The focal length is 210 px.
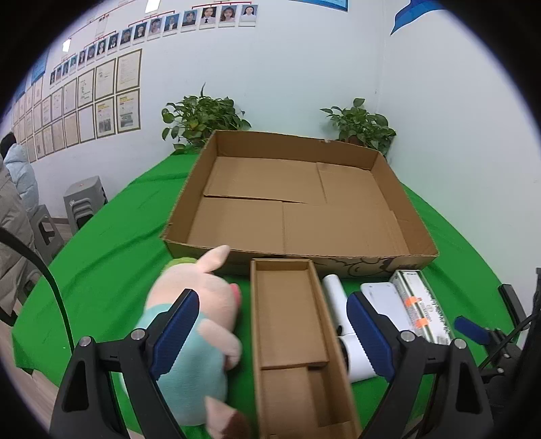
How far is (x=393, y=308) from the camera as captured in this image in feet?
0.772

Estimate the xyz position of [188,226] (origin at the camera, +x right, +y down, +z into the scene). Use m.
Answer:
(-0.133, -0.007, 0.317)

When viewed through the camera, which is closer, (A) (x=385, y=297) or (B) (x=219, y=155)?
(A) (x=385, y=297)

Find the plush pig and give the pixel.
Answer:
(194, 359)

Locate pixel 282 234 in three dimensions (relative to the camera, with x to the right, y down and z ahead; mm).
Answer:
(17, 5, 333)

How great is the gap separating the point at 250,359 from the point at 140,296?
7.13 inches

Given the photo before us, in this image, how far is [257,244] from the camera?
31.5cm

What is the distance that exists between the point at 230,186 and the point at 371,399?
0.412 m

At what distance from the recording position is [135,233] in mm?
367

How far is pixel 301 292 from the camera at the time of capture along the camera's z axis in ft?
0.740

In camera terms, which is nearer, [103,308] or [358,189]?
[103,308]

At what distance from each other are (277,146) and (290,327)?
1.300 ft

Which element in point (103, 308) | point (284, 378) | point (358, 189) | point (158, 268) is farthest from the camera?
point (358, 189)

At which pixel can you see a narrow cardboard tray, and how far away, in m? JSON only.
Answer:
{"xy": [294, 324], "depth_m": 0.196}

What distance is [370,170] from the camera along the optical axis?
0.487 m

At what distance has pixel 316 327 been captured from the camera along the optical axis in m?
0.194

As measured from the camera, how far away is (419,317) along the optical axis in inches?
8.27

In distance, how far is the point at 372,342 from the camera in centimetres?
7.6

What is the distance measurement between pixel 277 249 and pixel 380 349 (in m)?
0.249
